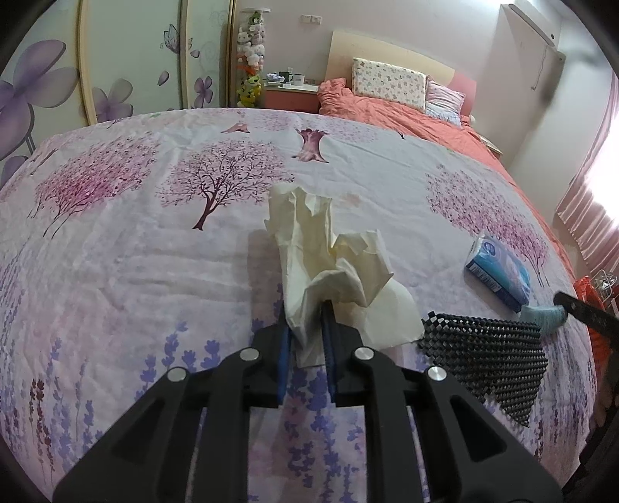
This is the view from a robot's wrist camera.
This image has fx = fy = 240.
Between point (232, 313) and point (271, 49), the more distant from the lens is point (271, 49).
Straight-line distance, point (265, 285) to point (272, 344): 5.8 centimetres.
The camera is separated from point (153, 410) by 4.7 centimetres.
Relative to the camera, point (432, 240) sits at a depth of 18.6 centimetres.
Of point (272, 344) and point (265, 285), the one farther from the camera is point (265, 285).
